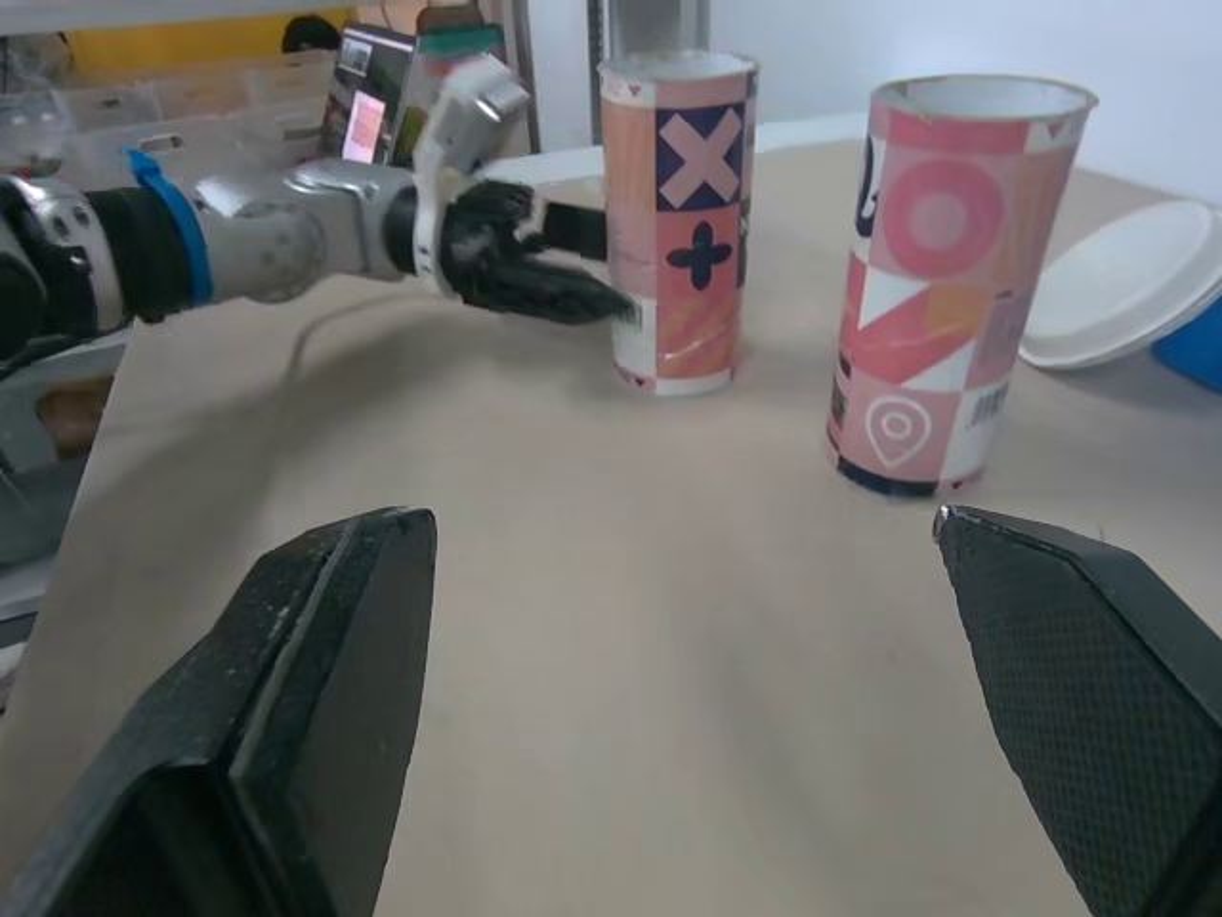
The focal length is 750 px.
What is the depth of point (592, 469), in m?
0.325
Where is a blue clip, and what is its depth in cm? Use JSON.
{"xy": [146, 172], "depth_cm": 34.6}
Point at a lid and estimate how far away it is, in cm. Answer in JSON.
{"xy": [1138, 277], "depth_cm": 34.2}
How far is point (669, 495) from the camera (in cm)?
30.8
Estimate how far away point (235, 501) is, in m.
0.319
